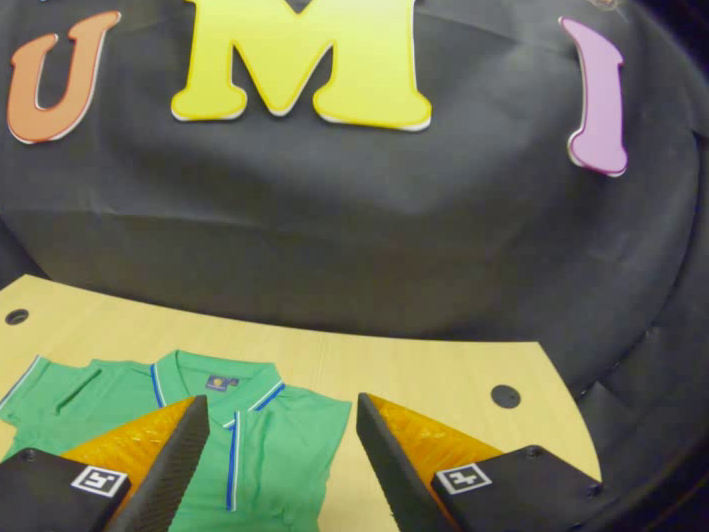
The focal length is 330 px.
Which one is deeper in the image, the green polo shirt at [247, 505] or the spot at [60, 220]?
The spot at [60, 220].
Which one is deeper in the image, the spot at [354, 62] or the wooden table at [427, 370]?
The wooden table at [427, 370].
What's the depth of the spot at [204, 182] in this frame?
0.397 metres.
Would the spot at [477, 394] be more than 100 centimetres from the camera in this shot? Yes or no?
No.
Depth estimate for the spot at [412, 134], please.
0.377 metres.
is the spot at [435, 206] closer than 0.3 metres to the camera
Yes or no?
No.
